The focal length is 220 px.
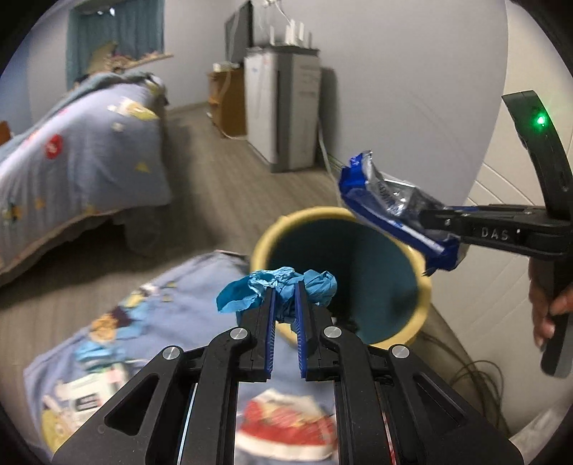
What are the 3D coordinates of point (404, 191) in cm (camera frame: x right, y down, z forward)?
(10.8, -4.1, 18.0)

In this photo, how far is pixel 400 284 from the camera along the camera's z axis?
0.33 meters

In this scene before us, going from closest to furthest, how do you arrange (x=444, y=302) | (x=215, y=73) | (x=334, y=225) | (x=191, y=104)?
1. (x=334, y=225)
2. (x=444, y=302)
3. (x=215, y=73)
4. (x=191, y=104)

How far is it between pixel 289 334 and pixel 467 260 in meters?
0.46

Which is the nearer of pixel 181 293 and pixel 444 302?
pixel 181 293

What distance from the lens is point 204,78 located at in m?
2.23

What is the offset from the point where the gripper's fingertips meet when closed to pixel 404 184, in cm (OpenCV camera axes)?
(10.9, -8.3, 5.0)

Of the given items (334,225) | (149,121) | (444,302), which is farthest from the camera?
(444,302)

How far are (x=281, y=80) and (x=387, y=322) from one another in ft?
2.93

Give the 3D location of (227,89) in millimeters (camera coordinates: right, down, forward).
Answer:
(-388, -954, 1159)

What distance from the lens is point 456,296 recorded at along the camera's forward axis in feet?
1.42

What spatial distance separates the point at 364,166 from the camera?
190 millimetres

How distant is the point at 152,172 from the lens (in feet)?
1.62

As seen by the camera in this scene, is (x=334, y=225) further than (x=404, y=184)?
Yes

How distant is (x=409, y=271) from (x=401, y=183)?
0.19 metres

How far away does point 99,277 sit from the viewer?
0.54 m

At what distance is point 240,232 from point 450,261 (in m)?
0.64

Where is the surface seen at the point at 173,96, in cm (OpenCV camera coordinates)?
(-151.2, -186.7, 222.2)

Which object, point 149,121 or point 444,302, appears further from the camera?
point 444,302

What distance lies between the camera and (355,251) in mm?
416

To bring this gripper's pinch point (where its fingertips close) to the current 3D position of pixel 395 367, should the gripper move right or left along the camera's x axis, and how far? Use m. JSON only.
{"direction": "right", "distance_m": 0.036}

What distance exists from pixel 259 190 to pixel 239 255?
56.2cm

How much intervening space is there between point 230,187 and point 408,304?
32.84 inches

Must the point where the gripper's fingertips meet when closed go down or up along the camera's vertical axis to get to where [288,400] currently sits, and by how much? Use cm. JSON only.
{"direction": "down", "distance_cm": 11.5}

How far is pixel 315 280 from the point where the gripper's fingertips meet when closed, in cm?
2.0

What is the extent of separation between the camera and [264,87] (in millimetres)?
789

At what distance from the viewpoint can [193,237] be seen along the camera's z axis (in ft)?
2.29
